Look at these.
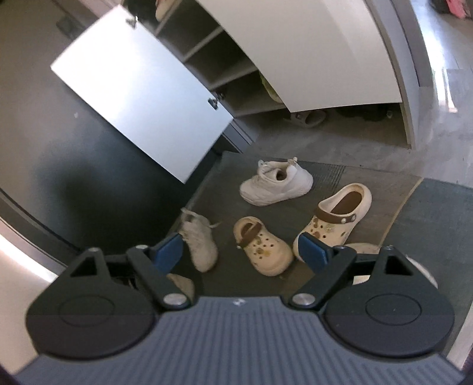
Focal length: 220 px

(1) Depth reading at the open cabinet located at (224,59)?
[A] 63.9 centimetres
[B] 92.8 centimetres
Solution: [B] 92.8 centimetres
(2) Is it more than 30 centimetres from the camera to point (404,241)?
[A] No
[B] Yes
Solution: [B] Yes
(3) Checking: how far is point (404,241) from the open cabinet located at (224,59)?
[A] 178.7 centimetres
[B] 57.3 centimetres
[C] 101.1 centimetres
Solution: [C] 101.1 centimetres
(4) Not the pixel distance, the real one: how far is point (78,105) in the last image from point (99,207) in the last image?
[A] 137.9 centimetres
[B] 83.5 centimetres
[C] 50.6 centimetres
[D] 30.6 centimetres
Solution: [C] 50.6 centimetres
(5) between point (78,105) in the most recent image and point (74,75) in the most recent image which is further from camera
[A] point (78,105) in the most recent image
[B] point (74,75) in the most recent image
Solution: [A] point (78,105) in the most recent image
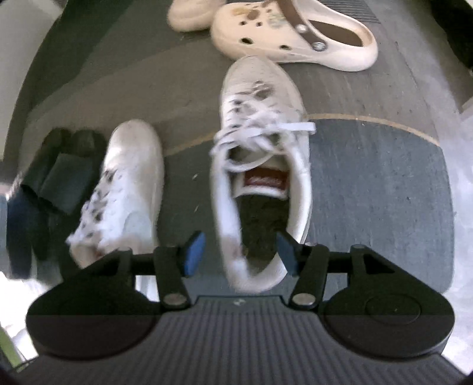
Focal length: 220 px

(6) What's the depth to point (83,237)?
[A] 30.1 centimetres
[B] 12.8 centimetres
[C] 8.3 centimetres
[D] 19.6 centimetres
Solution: [D] 19.6 centimetres
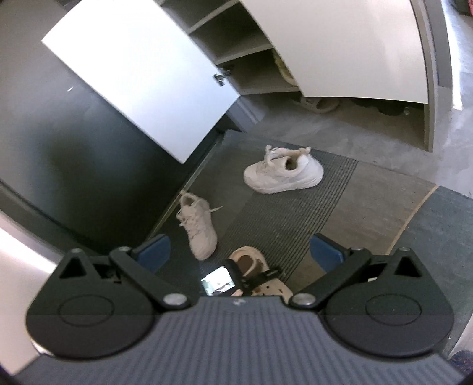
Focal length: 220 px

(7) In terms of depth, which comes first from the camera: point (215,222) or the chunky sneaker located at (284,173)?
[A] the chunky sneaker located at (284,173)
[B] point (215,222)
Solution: [A] the chunky sneaker located at (284,173)
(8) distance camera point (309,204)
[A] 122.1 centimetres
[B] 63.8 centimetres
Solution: [B] 63.8 centimetres
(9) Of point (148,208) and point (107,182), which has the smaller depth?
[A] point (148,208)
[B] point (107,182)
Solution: [B] point (107,182)
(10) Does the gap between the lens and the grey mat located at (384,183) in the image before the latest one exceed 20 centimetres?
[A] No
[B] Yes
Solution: [B] Yes
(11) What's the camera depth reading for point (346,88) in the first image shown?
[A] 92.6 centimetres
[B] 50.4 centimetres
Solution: [B] 50.4 centimetres
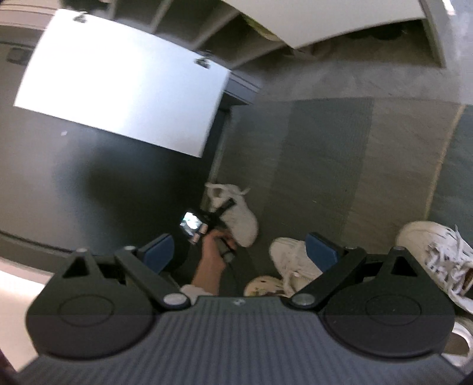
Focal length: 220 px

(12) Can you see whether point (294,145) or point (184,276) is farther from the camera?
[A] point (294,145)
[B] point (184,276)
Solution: [B] point (184,276)
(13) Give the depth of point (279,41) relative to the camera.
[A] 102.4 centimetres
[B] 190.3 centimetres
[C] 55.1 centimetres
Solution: [C] 55.1 centimetres
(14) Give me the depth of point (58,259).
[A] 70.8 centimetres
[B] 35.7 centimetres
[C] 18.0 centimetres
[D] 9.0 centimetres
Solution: [A] 70.8 centimetres
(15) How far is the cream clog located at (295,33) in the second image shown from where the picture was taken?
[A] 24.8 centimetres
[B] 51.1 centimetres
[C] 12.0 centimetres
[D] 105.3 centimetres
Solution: [A] 24.8 centimetres
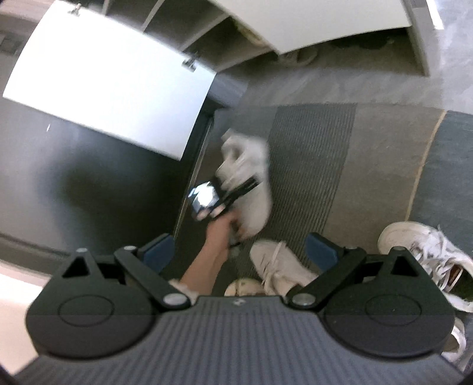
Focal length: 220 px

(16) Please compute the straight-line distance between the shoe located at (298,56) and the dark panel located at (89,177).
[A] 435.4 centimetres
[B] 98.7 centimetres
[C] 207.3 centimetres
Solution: [B] 98.7 centimetres
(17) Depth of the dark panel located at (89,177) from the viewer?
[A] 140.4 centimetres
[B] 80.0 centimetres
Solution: [B] 80.0 centimetres
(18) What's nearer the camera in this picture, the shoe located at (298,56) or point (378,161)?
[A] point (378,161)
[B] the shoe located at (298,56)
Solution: [A] point (378,161)
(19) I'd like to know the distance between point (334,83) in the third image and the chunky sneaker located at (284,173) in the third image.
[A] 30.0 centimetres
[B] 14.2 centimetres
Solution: [A] 30.0 centimetres
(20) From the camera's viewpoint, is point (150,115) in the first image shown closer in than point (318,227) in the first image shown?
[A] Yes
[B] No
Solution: [B] No
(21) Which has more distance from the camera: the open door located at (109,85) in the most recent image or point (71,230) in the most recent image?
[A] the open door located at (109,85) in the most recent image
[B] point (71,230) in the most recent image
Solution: [B] point (71,230) in the most recent image
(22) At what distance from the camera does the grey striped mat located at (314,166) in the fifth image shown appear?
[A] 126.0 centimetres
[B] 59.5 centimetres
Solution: [B] 59.5 centimetres
